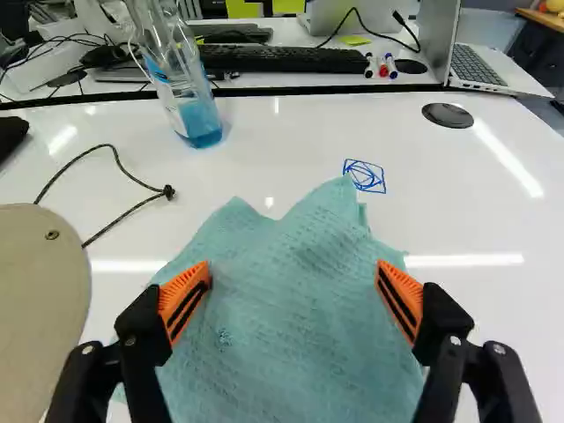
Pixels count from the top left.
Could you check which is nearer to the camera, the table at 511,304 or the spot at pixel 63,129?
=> the table at 511,304
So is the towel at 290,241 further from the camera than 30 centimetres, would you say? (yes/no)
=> no
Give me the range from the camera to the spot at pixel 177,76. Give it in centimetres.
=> 24.7 centimetres
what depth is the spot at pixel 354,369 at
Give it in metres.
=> 0.151 metres
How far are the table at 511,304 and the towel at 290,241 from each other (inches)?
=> 8.4 inches
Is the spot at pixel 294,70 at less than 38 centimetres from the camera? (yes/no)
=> no
